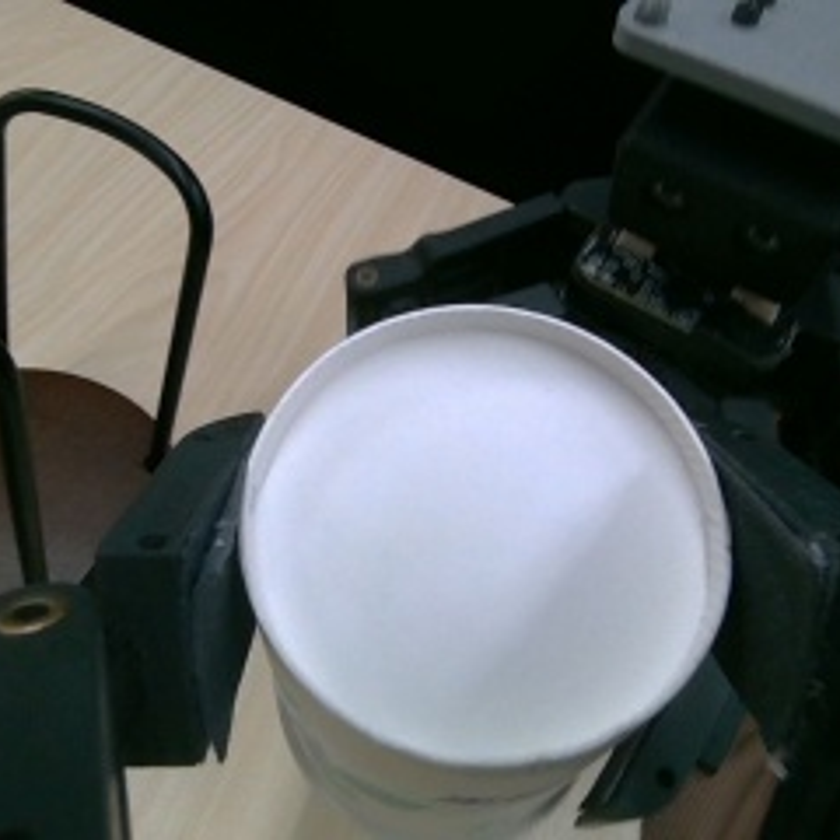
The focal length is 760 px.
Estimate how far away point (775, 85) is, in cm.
12.6
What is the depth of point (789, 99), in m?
0.126
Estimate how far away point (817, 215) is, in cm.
13.6
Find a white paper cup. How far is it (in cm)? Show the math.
Position in the image: (484, 537)
Edge pixels: (261, 624), (723, 508)
Apparent span = √((723 - 261)² + (624 - 508)²) = 476 px
Actual span ≈ 4.7 cm
Distance = focal length · actual span / apparent span = 760 · 4.7 / 476 = 7.5 cm
